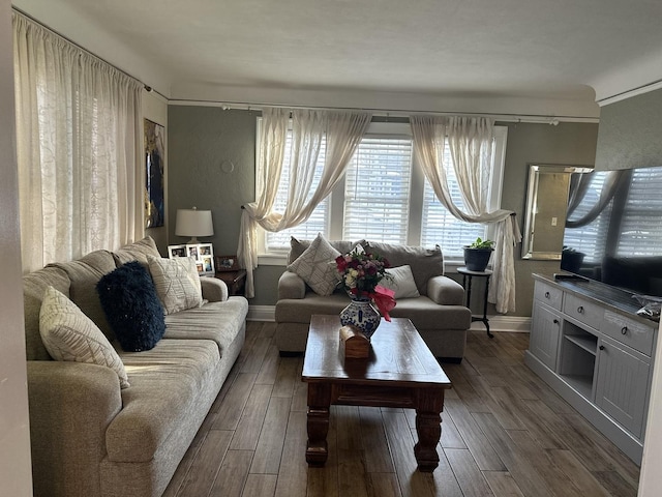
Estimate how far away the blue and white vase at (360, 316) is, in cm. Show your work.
Endpoints: (342, 309), (378, 327)
True size: about 24.9 cm
Apparent size = sqrt((378 - 342)^2 + (327 - 309)^2) = 40 px
Focal length: about 440 px
Distance from the camera = focal length * true size / apparent size = 440 * 24.9 / 40 = 273.9 cm
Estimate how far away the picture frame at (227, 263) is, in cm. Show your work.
Endpoints: (215, 263), (238, 263)
True size: about 24.5 cm
Apparent size = 238 - 215 = 23 px
Distance from the camera = focal length * true size / apparent size = 440 * 24.5 / 23 = 468.7 cm
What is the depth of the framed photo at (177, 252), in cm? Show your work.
Endpoints: (167, 251), (187, 251)
True size: about 18.9 cm
Apparent size = 187 - 167 = 20 px
Distance from the camera = focal length * true size / apparent size = 440 * 18.9 / 20 = 415.8 cm
